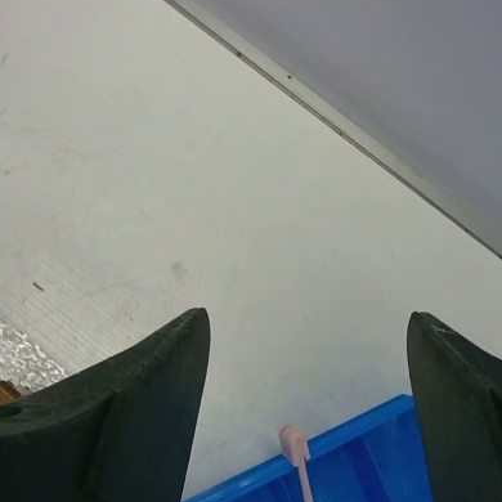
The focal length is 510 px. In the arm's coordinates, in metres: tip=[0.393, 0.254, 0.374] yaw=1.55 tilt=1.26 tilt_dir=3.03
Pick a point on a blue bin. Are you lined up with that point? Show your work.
Blue bin: pixel (366, 465)
Spot straight below the gripper: (204, 413)
Gap right in the picture ≈ 0.154 m
Gap up in the picture ≈ -0.046 m
Picture right, in the arm's axes = (cos(yaw), sin(yaw)) = (cos(1.55), sin(1.55)) = (0.021, 1.000)
Picture up, in the arm's axes = (-sin(yaw), cos(yaw)) = (-1.000, 0.021)
Move = gap right × picture right + gap up × picture up = 0.154 × (0.021, 1.000) + (-0.046) × (-1.000, 0.021) = (0.049, 0.153) m
Goal = tip + move = (0.393, 0.254) + (0.049, 0.153) = (0.442, 0.407) m
Distance to move = √(0.049² + 0.153²) = 0.161 m
Lined up (within 0.02 m)? 0.161 ≥ 0.02, so no
